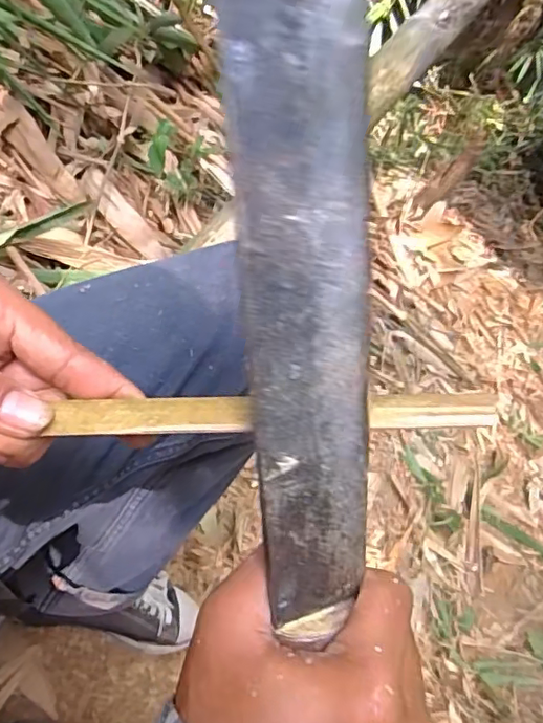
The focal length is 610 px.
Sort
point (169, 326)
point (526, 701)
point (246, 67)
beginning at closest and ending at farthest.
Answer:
point (246, 67) → point (169, 326) → point (526, 701)

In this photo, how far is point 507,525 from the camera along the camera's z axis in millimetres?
1496

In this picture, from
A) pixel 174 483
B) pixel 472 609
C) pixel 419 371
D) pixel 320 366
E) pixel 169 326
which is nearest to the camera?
pixel 320 366

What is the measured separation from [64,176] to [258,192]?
848mm

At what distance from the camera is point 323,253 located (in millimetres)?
189

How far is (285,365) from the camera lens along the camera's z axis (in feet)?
0.634

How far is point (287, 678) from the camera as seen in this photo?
7.88 inches

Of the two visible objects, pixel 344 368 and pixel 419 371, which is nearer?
pixel 344 368

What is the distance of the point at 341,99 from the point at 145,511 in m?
0.427

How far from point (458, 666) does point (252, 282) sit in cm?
117.9

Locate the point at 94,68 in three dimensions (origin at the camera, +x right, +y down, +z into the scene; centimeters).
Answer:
(-31.1, -51.3, 103.9)

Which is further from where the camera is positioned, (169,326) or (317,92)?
(169,326)

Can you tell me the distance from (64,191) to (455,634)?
1084mm

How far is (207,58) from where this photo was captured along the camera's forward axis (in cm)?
160.1

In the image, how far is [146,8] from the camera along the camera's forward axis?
1.555 m

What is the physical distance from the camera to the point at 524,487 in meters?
1.704

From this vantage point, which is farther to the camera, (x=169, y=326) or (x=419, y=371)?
(x=419, y=371)

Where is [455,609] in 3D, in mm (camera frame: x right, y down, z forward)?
(361, 494, 1260)

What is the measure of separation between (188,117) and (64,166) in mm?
578

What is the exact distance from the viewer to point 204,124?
149.8 cm

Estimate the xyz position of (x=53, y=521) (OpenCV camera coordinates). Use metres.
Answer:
(-0.146, 0.106, 0.394)

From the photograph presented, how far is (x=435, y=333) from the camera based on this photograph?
6.048 ft
